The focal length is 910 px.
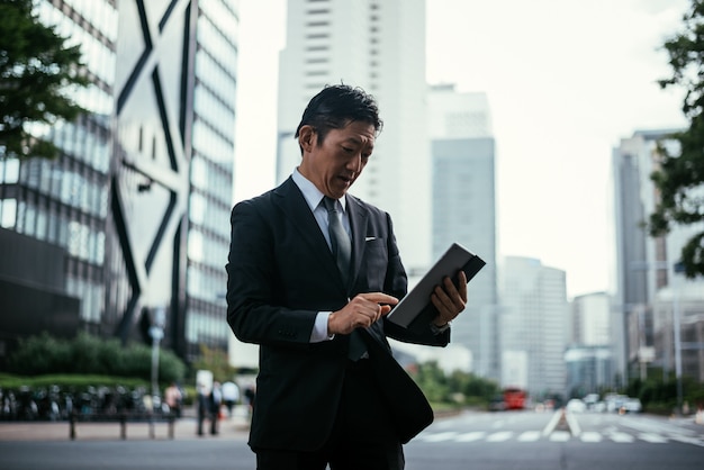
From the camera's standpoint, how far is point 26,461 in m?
12.8

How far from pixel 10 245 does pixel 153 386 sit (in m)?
8.81

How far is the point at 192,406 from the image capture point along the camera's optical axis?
151 ft

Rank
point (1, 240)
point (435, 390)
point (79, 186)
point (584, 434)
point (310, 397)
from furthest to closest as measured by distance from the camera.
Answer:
point (435, 390) > point (79, 186) > point (1, 240) > point (584, 434) > point (310, 397)

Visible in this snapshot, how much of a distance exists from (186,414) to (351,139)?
38.9m

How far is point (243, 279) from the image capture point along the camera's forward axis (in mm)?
2406

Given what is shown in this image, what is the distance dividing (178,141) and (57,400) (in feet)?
121

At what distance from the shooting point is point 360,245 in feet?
8.24

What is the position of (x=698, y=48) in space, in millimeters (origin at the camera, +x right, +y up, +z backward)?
(7311, 3922, -19250)

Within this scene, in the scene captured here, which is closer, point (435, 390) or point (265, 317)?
point (265, 317)

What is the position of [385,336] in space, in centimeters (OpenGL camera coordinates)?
(9, -28, -254)

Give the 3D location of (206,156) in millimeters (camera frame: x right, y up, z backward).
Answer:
(-11917, 6395, -74750)

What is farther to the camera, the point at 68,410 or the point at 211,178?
the point at 211,178

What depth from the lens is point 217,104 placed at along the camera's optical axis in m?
77.8

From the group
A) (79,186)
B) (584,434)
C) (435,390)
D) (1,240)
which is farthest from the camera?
(435,390)

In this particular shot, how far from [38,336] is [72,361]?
197cm

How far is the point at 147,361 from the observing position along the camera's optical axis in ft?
146

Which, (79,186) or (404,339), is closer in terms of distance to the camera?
(404,339)

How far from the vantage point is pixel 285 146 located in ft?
98.9

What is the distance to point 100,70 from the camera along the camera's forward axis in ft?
174

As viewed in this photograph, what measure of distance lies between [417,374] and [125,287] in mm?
26612

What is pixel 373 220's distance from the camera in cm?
266

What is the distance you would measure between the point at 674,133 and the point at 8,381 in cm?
2313
